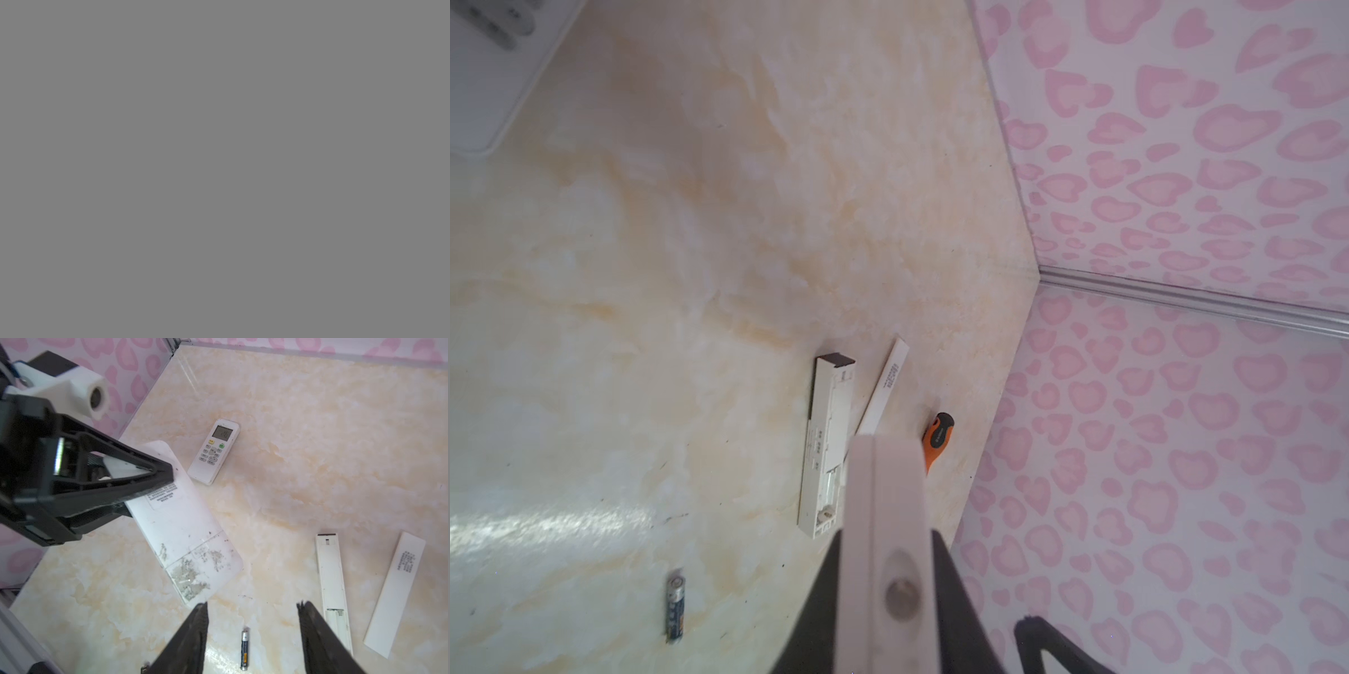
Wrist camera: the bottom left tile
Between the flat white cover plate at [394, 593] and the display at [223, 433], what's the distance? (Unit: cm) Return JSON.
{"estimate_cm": 36.9}
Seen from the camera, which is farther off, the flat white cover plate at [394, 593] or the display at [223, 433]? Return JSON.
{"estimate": "display"}
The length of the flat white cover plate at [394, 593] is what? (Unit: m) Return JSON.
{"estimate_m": 0.151}
